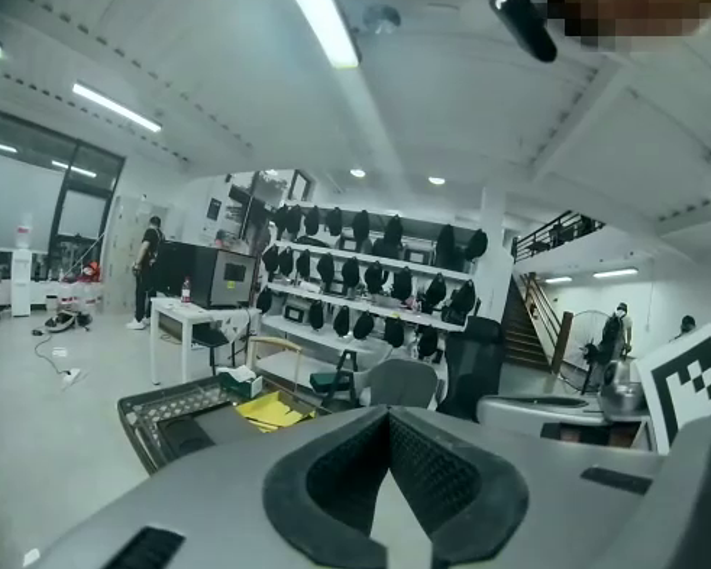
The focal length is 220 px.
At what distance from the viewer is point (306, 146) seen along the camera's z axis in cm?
272.5

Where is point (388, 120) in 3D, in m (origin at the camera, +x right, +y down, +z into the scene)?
(0.299, -1.682, 1.951)

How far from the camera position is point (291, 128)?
235.7 centimetres

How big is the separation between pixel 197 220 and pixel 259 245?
2100mm

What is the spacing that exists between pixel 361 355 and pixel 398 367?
1.968 feet

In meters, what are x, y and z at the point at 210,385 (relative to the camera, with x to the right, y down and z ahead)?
(-0.623, 0.413, 0.792)

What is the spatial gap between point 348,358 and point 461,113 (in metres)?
2.44

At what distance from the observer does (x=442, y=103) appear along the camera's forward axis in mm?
1534

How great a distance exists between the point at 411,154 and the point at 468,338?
2205 mm

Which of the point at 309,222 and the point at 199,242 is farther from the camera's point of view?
the point at 199,242

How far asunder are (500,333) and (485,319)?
0.495ft

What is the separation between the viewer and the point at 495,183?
2.03m

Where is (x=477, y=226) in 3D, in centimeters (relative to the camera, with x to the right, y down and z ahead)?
(96.1, -48.2, 156.7)

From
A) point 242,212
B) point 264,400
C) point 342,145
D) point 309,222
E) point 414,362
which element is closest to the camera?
point 264,400

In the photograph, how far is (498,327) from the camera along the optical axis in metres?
1.30

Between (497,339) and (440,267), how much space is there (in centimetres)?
73.5

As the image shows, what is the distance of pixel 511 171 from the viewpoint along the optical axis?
6.341 ft

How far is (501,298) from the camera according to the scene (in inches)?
127.50

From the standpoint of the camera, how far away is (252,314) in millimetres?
1932

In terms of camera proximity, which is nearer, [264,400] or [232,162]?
[264,400]

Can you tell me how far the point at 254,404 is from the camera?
2.312ft

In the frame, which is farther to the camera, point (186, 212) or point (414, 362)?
point (186, 212)

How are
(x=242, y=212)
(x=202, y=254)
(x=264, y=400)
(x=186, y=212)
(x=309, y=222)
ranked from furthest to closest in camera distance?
(x=242, y=212) → (x=186, y=212) → (x=309, y=222) → (x=202, y=254) → (x=264, y=400)
